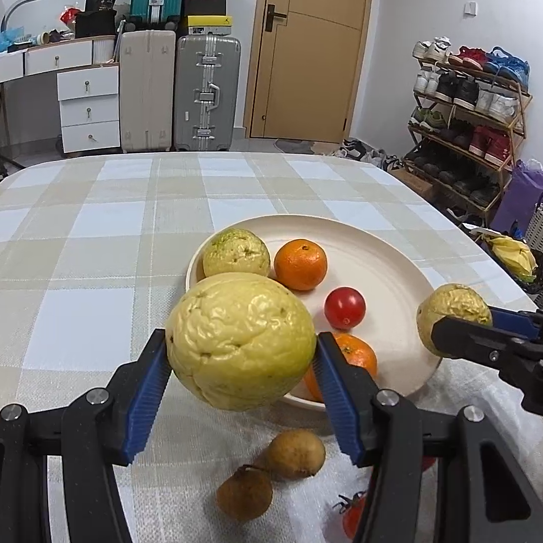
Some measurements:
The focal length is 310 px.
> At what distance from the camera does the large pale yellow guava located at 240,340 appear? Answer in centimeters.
Maybe 9.4 cm.
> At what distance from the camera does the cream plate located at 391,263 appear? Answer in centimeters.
Maybe 29.1 cm.
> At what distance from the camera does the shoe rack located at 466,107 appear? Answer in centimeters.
Maybe 121.9 cm.
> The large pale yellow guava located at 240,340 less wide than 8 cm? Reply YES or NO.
YES.
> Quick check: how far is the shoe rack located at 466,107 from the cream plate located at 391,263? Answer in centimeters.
approx 165.4 cm
